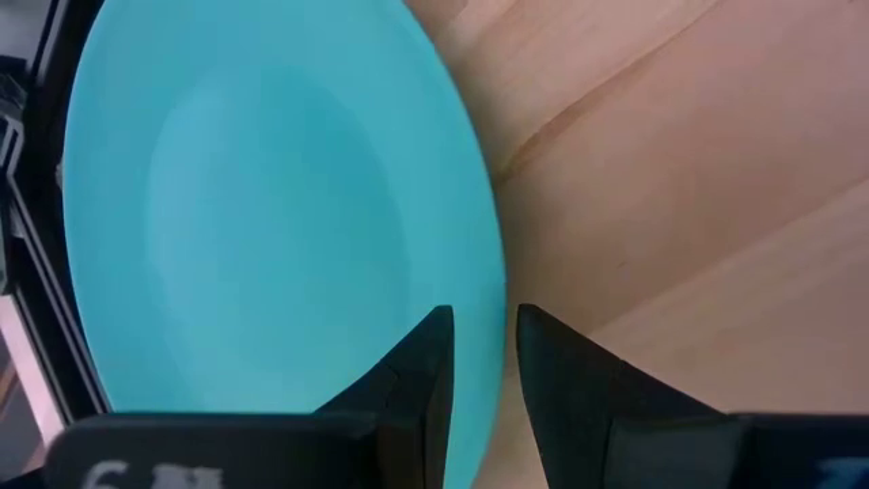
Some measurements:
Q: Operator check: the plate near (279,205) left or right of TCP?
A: To grasp the plate near (279,205), the jaws have to slide left.
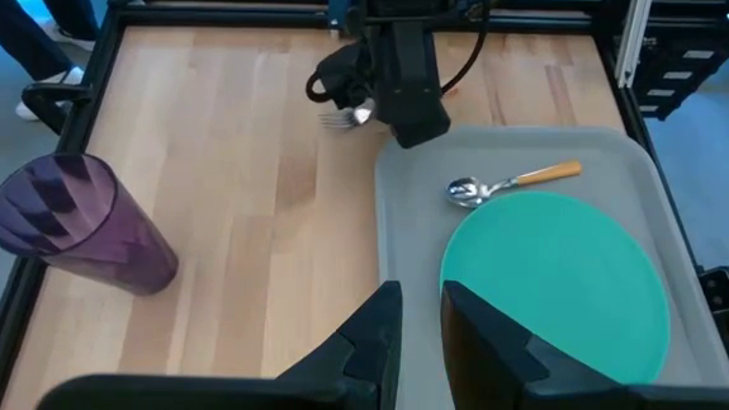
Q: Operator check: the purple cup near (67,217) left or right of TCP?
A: To grasp the purple cup near (67,217), the jaws have to slide left.
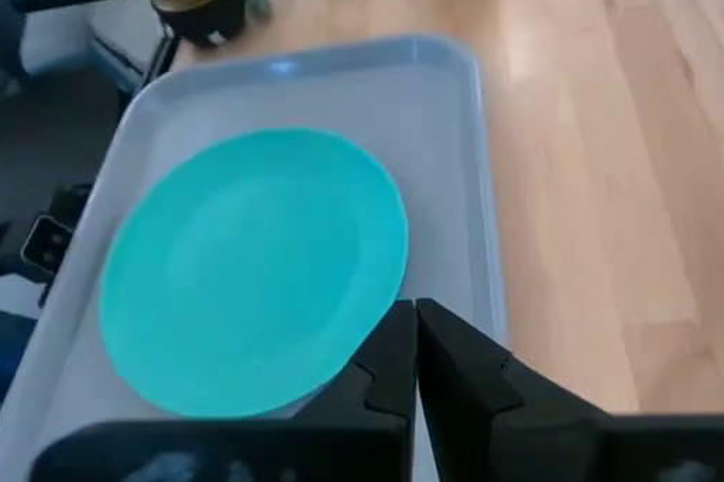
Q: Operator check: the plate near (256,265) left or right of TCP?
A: To grasp the plate near (256,265), the jaws have to slide left.
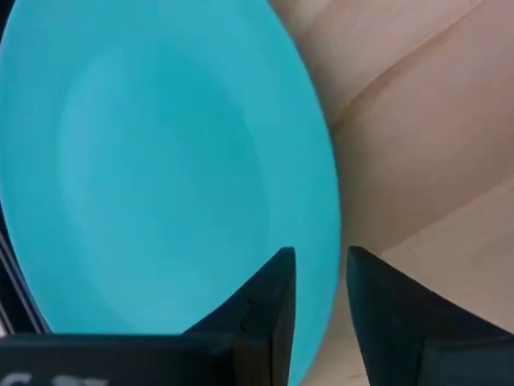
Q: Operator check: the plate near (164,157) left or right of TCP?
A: To grasp the plate near (164,157), the jaws have to slide left.
